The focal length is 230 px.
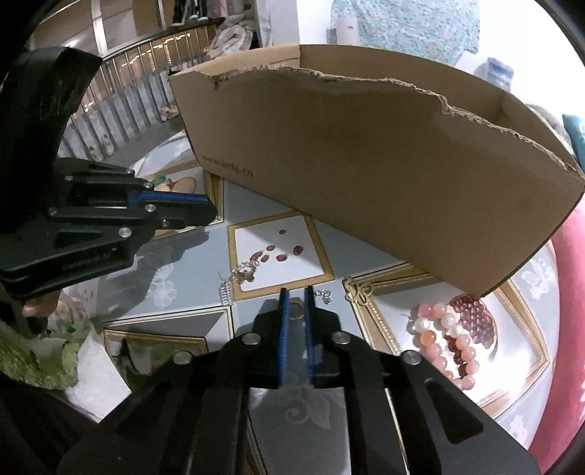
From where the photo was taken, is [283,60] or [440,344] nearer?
[440,344]

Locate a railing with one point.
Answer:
[121, 106]

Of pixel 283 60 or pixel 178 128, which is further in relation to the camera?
pixel 178 128

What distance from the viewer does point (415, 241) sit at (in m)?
0.126

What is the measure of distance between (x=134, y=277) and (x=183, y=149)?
0.664ft

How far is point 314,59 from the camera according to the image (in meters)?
0.243

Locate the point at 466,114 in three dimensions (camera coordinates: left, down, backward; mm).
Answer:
(-66, -50, -60)

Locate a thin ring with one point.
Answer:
[296,311]

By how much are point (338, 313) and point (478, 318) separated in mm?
103

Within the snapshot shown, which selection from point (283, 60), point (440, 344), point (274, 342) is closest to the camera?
point (274, 342)

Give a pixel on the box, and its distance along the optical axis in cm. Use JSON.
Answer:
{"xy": [365, 164], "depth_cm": 11.0}

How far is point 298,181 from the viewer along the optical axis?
5.92 inches

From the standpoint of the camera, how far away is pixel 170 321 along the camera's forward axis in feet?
0.413

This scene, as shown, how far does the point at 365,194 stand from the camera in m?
0.126

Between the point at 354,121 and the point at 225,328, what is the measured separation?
0.134m

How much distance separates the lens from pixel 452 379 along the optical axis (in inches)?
3.50

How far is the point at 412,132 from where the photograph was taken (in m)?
0.081

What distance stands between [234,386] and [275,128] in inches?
5.21

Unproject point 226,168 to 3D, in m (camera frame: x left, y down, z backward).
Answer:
(0.064, -0.065, -0.189)

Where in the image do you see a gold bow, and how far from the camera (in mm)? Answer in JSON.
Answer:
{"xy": [356, 290], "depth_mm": 134}

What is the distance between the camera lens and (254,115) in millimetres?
126
